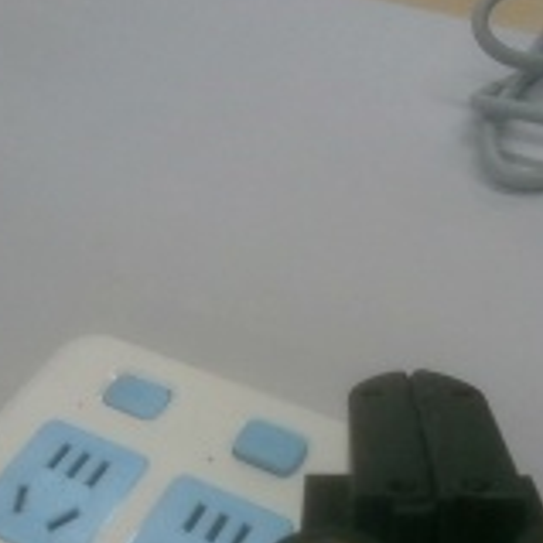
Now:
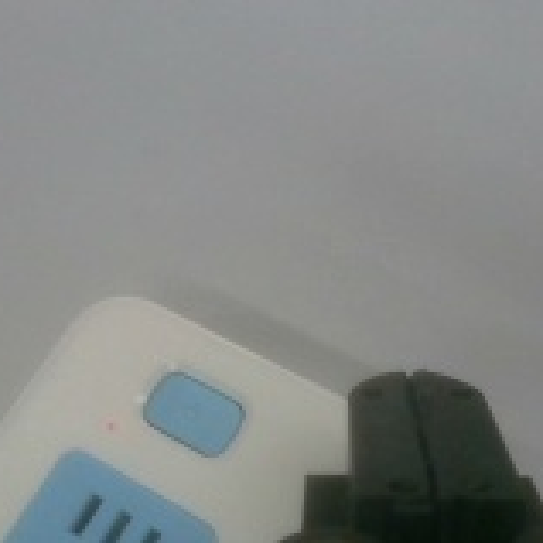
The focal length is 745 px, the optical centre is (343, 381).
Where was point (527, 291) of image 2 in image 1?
[374, 350]
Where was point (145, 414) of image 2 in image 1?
[103, 398]
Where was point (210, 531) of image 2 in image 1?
[144, 460]
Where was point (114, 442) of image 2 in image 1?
[81, 414]
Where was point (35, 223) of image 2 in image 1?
[29, 320]
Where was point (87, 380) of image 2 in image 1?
[65, 381]
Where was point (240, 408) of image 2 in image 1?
[169, 391]
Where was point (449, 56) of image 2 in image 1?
[323, 219]
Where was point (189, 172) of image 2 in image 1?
[142, 287]
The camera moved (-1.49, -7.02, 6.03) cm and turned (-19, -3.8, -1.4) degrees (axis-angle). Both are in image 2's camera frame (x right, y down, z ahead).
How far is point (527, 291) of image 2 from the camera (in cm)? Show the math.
In image 1: (374, 350)
Lens distortion: small
Without the rotation = (374, 350) rotated by (19, 3.8, 1.4) degrees = (432, 90)
Shift in y = 90 - 291 = -201 px
Pixels from centre = 90 - 381 = -291 px
Depth = (focal length * move down - pixels from centre * move ahead) / shift = (745 * (-7.02) - (-291) * 6.03) / (-201) = (-5229.9 - (-1754.73)) / (-201) = -3475.17 / (-201) = 17.3 cm
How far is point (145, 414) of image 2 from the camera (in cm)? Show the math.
In image 1: (103, 398)
Lens distortion: small
Without the rotation = (103, 398) rotated by (19, 3.8, 1.4) degrees = (149, 140)
Shift in y = 140 - 414 = -274 px
Pixels from centre = 140 - 381 = -241 px
Depth = (focal length * move down - pixels from centre * move ahead) / shift = (745 * (-7.02) - (-241) * 6.03) / (-274) = (-5229.9 - (-1453.23)) / (-274) = -3776.67 / (-274) = 13.8 cm
